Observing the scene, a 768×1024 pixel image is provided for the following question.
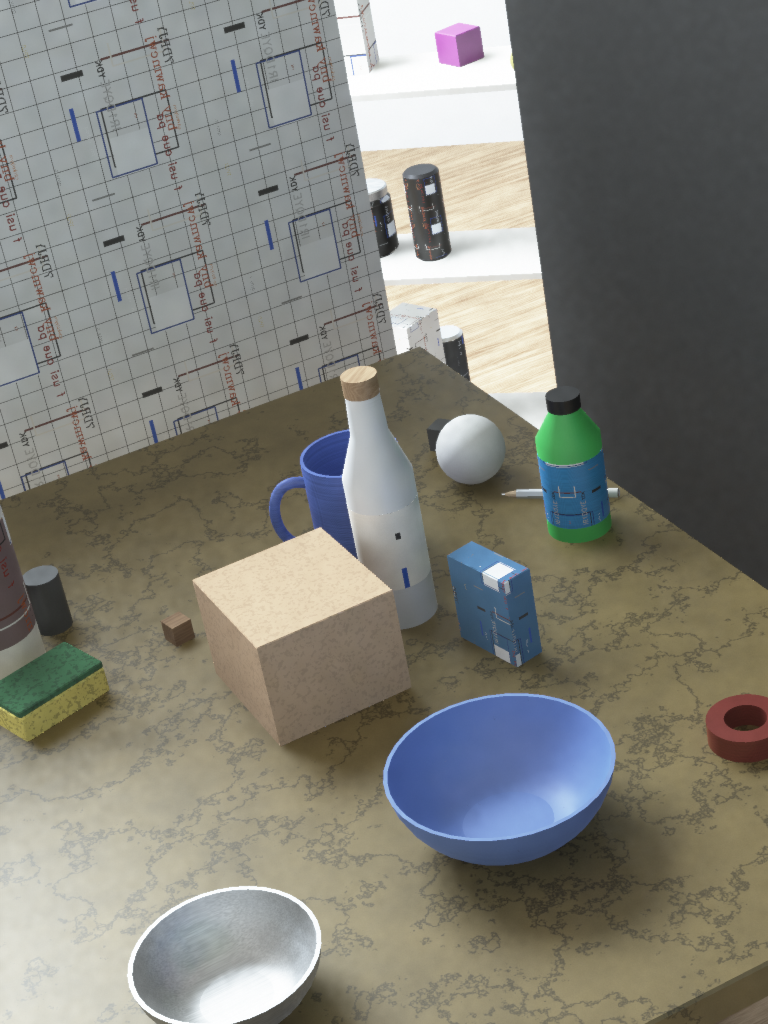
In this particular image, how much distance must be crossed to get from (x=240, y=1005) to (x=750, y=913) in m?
0.345

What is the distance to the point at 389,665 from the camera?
60.17 inches

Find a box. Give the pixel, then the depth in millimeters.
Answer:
(303,634), 1476 millimeters

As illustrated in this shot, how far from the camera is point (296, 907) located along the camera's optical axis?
128.0 centimetres

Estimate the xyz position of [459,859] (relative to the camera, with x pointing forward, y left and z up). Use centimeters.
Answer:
(131.8, -5.3, -24.2)

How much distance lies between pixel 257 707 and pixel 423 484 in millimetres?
387

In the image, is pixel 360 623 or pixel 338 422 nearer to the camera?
pixel 360 623

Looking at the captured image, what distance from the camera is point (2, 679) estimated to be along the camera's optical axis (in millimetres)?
1603

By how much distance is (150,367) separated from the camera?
2.083 meters

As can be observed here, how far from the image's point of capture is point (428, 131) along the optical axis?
4.858 metres

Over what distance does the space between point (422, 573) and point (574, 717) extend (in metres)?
0.259

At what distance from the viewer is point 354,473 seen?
1.561m

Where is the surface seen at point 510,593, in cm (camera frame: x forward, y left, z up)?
(151.5, -10.1, -6.5)

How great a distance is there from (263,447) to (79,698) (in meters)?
0.448

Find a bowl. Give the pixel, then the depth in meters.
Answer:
(227, 959), 1.298 meters

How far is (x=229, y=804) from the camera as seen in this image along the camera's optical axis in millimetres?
1456

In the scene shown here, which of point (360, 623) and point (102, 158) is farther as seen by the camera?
point (102, 158)

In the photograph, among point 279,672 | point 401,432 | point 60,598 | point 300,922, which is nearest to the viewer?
point 300,922

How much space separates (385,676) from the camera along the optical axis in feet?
5.022
